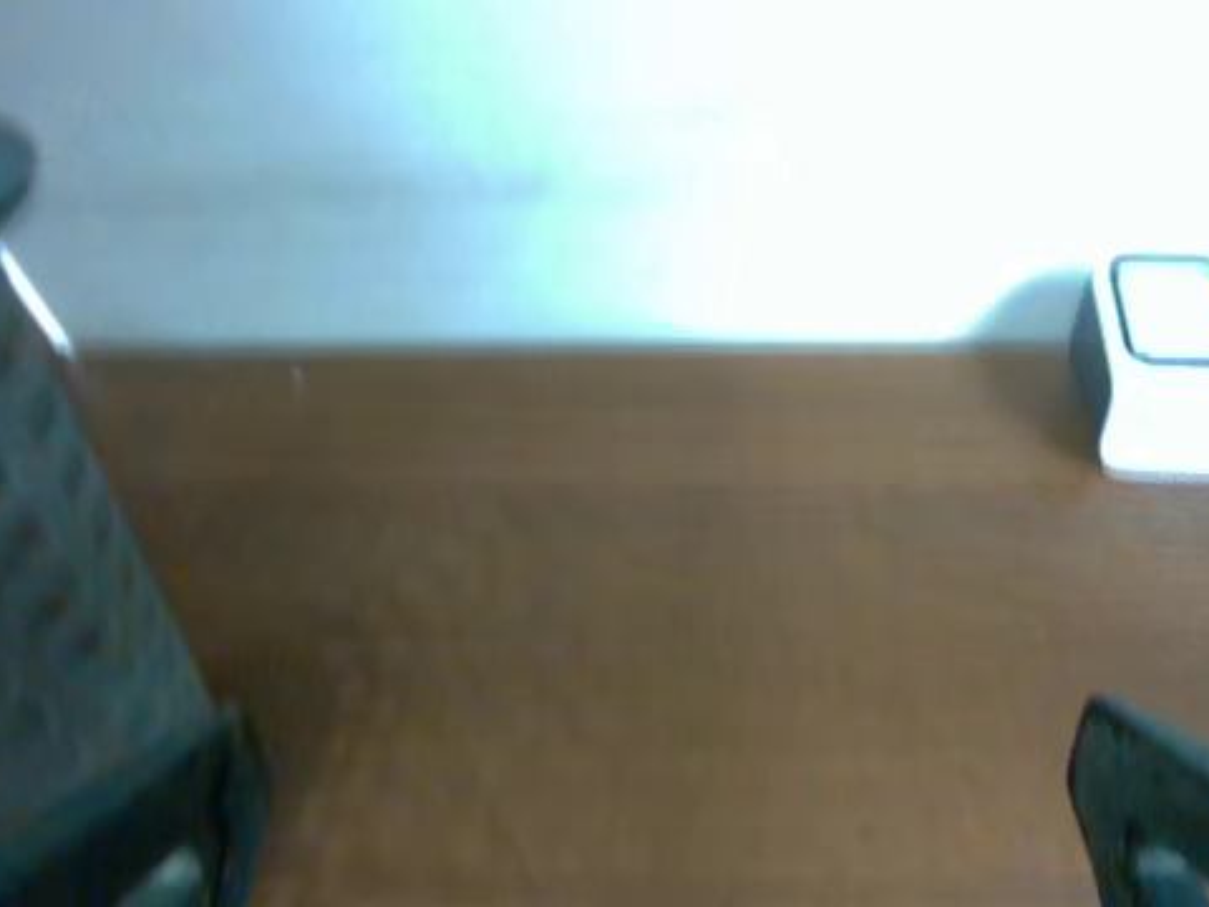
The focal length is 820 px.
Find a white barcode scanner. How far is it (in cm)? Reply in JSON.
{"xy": [1167, 343], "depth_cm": 47.2}
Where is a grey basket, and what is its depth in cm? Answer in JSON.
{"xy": [31, 676], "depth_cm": 24.4}
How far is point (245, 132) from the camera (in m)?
0.55
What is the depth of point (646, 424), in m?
0.53
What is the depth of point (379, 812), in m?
0.35
